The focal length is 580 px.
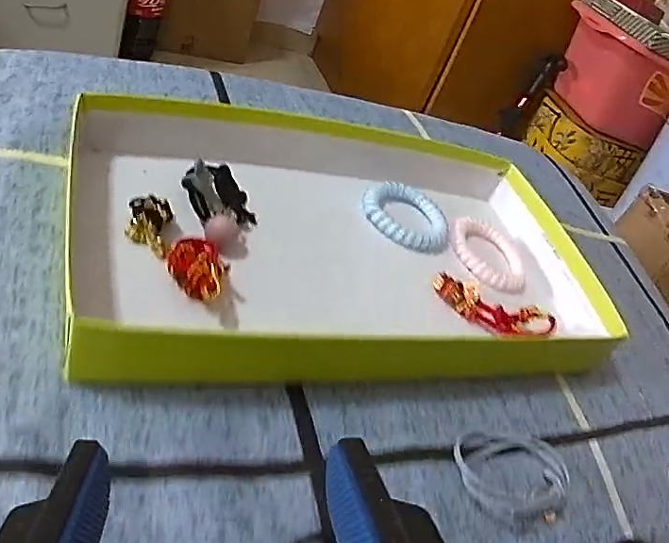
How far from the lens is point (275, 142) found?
312 mm

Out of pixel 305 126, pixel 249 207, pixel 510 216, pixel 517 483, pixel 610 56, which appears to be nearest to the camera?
pixel 517 483

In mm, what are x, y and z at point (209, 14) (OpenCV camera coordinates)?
(-317, -713, 1465)

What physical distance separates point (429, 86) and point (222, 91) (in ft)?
2.854

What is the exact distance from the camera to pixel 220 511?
0.169 metres

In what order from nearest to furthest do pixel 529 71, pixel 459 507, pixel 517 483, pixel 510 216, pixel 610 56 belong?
pixel 459 507 → pixel 517 483 → pixel 510 216 → pixel 610 56 → pixel 529 71

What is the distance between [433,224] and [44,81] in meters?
0.247

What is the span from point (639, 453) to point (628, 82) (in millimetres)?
926

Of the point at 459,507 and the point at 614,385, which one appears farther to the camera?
the point at 614,385

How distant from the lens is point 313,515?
0.181m

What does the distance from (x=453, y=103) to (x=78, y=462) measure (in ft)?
3.853

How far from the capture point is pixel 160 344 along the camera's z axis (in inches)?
6.96

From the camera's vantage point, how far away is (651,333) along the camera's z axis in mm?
363

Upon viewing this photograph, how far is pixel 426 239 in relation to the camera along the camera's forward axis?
31.0cm

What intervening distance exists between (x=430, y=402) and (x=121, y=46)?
1.433m

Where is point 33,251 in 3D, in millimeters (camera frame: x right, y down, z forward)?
(-122, -9, 215)

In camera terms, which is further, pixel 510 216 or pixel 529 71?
pixel 529 71

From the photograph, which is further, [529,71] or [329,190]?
[529,71]

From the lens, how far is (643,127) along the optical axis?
40.69 inches

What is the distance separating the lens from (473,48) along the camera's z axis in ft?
3.541

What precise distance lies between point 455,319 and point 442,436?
0.073 m

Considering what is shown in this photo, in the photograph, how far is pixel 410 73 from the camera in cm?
120.7

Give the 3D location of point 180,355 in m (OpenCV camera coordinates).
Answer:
(-0.050, 0.028, 0.183)
